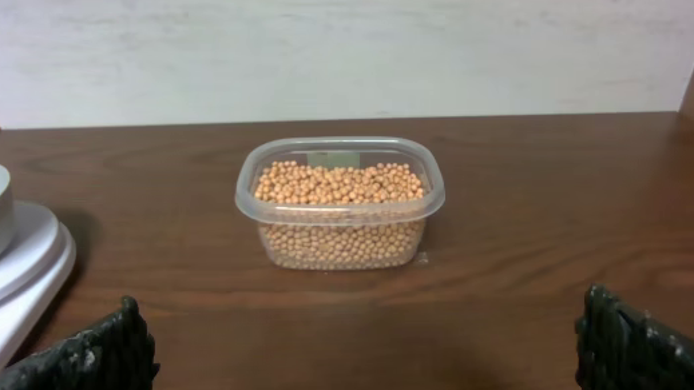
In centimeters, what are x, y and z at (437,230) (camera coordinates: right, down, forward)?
(8.3, 3.2, 39.6)

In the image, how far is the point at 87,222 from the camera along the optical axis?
0.42m

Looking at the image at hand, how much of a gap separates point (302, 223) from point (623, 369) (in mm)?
244

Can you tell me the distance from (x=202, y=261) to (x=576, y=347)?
1.080 feet

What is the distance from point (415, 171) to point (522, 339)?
156 mm

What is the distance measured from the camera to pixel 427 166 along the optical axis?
0.36 m

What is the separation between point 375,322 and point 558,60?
48.2 cm

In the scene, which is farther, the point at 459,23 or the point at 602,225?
the point at 459,23

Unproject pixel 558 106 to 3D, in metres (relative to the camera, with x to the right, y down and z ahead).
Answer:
(0.311, -0.131, 0.628)

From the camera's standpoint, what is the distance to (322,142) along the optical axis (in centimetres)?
39.3

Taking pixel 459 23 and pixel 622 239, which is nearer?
pixel 622 239

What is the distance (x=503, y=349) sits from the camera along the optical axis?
0.28 meters

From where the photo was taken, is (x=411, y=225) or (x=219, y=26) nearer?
(x=411, y=225)

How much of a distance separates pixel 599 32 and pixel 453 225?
1.277 ft

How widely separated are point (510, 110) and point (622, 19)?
0.601ft

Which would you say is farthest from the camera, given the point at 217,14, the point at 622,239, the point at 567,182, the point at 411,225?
the point at 217,14

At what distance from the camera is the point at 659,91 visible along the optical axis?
2.052 ft

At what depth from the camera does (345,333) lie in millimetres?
300

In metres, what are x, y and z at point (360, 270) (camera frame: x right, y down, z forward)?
(0.011, 0.061, 0.353)

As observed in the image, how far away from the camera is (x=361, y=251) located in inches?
13.09

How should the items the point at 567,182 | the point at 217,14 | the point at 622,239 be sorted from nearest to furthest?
the point at 622,239, the point at 567,182, the point at 217,14

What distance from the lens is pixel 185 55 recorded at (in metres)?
0.55

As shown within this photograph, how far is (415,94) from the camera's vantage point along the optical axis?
603 millimetres
